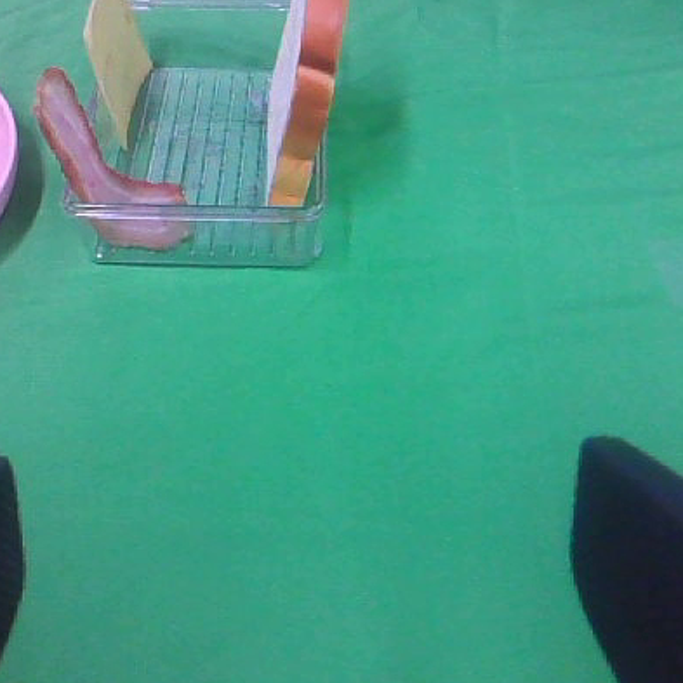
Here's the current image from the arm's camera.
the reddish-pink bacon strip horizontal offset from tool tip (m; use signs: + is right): -0.103
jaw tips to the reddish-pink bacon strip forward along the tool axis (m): 0.334
